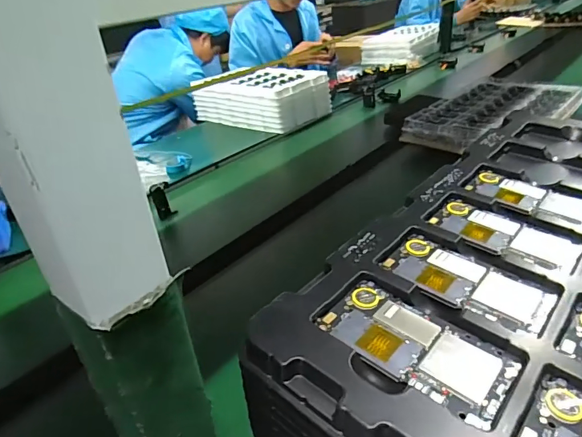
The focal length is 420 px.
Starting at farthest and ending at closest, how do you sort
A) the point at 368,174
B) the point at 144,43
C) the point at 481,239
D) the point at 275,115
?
1. the point at 144,43
2. the point at 275,115
3. the point at 368,174
4. the point at 481,239

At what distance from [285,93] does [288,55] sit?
559 millimetres

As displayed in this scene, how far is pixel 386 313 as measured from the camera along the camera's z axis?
12.28 inches

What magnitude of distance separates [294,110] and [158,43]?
0.733 m

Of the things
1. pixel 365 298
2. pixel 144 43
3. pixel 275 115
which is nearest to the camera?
pixel 365 298

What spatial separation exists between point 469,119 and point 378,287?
86.5 centimetres

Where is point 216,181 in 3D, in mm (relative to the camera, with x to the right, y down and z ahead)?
(-180, -90, 1040)

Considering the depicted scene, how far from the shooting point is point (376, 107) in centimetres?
146.2

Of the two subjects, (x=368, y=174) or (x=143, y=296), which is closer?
(x=143, y=296)

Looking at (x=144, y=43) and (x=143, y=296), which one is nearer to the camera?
(x=143, y=296)

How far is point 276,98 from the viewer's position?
1226mm

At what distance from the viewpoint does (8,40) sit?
0.131 metres

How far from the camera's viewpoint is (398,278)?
33.7cm

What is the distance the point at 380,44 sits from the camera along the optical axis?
2040 mm

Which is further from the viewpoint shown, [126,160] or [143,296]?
[143,296]

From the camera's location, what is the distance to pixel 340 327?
30.1cm

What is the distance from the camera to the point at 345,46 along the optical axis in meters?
2.044

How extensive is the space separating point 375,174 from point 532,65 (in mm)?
1237

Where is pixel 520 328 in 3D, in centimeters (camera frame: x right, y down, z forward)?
(16.3, 7.8, 29.7)

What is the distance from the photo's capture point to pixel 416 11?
2.594 metres

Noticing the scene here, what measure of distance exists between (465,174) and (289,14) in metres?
1.536

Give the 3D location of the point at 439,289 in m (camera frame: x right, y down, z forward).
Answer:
(0.116, 0.055, 0.328)

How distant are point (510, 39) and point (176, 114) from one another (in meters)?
1.905
